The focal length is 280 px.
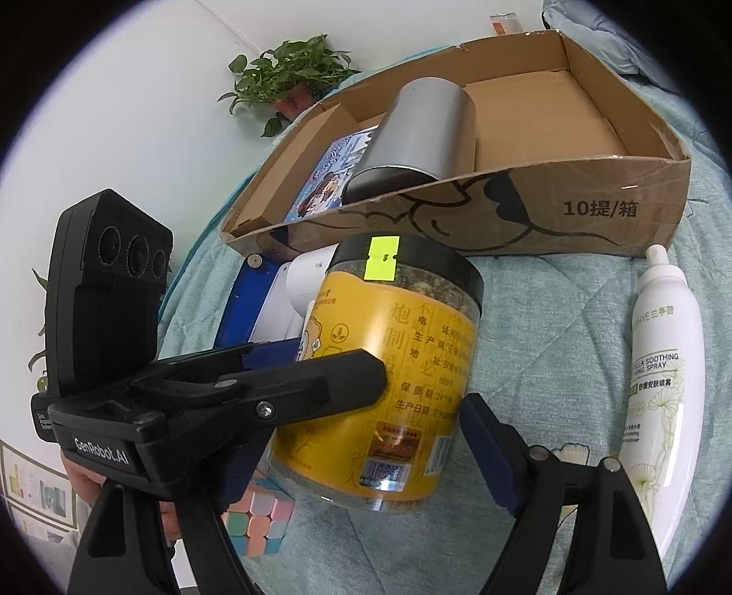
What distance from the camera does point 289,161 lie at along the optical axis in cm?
31.0

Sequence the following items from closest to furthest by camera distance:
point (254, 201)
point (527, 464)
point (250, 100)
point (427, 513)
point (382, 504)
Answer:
point (527, 464)
point (382, 504)
point (427, 513)
point (254, 201)
point (250, 100)

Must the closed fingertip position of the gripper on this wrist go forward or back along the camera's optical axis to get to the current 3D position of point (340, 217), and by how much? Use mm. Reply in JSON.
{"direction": "forward", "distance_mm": 45}

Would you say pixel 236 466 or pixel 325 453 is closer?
pixel 236 466

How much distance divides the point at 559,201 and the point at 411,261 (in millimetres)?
82

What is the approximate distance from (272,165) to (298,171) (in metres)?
0.076

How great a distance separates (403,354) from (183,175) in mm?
892

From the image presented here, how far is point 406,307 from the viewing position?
104mm

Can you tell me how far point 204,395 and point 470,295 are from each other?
108mm

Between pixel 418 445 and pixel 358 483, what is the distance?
0.088ft

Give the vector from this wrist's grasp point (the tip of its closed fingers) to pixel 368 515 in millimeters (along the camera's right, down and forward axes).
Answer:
(-4, 84, 5)

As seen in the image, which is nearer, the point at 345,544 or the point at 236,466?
the point at 236,466

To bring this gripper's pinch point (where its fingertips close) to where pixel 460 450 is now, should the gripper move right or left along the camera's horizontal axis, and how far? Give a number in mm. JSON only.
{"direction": "right", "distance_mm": 45}

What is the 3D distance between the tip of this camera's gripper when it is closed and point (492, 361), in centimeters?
6.7

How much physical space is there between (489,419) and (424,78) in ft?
0.873

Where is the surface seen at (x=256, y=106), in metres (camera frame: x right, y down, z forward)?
(-0.420, -0.743, 0.737)

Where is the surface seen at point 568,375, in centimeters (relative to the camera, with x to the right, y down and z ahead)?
(10.0, 3.2, 11.5)

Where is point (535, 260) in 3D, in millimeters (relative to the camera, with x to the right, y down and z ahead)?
(101, -32, 149)

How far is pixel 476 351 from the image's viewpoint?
0.150m

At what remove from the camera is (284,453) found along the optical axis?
9.8cm

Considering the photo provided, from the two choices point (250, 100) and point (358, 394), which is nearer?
point (358, 394)

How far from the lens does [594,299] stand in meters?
0.121

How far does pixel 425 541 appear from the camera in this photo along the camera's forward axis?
11.0cm

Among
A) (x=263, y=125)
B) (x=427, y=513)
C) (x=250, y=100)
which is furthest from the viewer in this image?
(x=263, y=125)

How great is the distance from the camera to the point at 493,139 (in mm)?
222

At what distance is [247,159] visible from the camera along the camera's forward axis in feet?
2.585

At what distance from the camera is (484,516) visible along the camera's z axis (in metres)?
0.103
